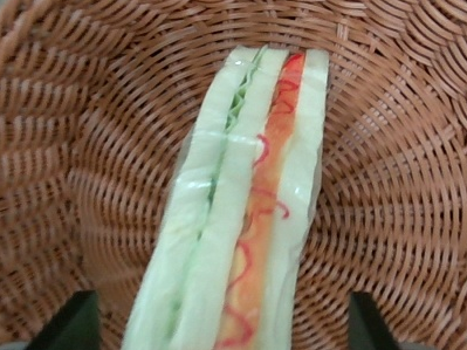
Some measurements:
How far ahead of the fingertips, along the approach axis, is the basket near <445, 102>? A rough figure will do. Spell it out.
six centimetres
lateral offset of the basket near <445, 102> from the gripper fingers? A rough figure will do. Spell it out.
right by ten centimetres
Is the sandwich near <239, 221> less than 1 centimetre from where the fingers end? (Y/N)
N
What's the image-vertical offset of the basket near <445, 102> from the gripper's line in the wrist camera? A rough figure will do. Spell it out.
up by seven centimetres
